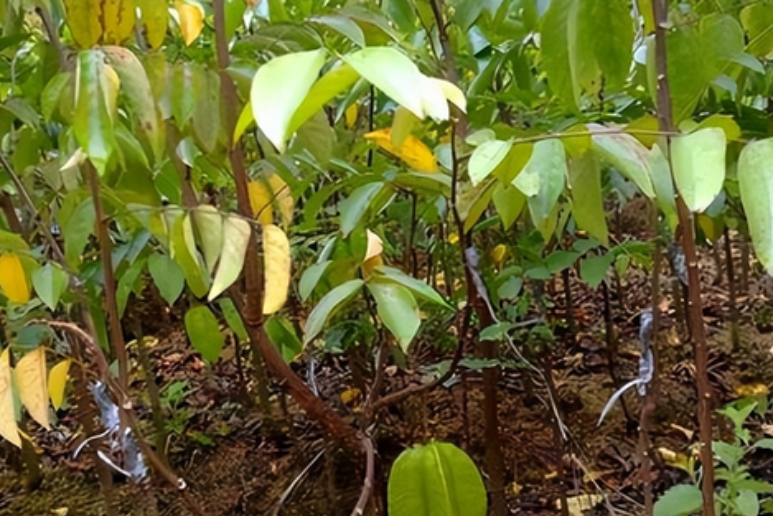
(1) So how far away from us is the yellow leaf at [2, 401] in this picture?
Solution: 87.1cm
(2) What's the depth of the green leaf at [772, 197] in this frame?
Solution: 66.3cm
